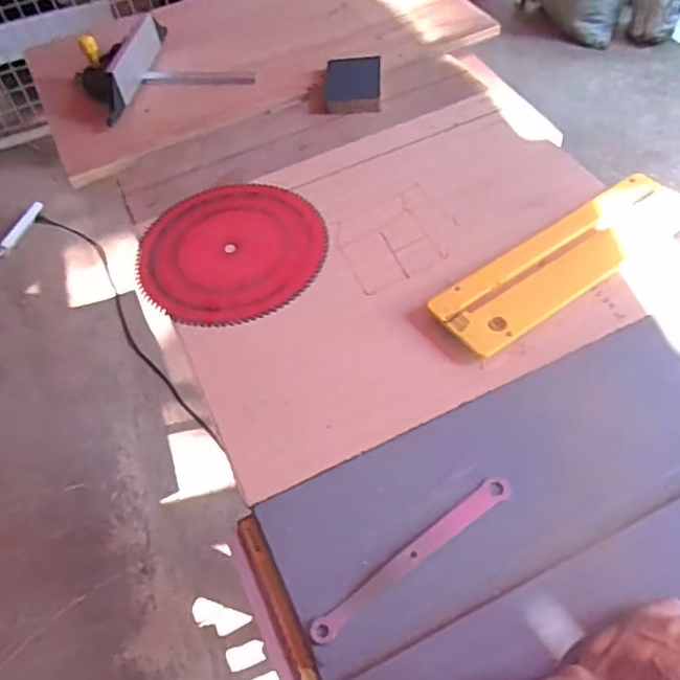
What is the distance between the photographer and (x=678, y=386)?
63.1 cm

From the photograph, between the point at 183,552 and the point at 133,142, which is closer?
the point at 133,142

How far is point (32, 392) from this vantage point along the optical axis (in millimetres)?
1704

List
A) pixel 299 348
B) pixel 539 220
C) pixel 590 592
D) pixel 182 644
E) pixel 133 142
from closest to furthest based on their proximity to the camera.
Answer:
pixel 590 592 < pixel 299 348 < pixel 539 220 < pixel 133 142 < pixel 182 644

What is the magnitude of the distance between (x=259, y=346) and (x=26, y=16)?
74.40 inches

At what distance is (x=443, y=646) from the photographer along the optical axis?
20.85 inches

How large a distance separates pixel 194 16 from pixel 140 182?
43.8 centimetres

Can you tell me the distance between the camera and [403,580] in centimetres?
54.6

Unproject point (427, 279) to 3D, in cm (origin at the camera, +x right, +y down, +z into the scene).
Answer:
(10.3, -7.1, 75.8)

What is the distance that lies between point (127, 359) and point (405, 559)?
1.421 m

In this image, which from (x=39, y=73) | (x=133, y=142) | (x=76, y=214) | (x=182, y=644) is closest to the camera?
(x=133, y=142)

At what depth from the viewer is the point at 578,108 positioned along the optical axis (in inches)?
89.74

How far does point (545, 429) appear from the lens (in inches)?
24.52

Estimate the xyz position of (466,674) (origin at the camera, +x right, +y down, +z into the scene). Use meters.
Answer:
(0.102, 0.270, 0.518)

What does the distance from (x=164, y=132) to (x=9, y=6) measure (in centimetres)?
145.7

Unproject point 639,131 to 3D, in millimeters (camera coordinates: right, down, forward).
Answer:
(1063, -740, 2274)

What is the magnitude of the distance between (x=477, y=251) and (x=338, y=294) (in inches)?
6.98

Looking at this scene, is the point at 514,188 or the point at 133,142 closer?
the point at 514,188

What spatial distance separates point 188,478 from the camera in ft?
5.209

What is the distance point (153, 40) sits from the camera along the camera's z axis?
1.104 m

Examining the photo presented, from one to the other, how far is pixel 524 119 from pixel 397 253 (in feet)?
1.066

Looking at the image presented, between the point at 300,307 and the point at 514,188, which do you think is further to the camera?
the point at 514,188

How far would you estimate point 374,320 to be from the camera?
727 millimetres
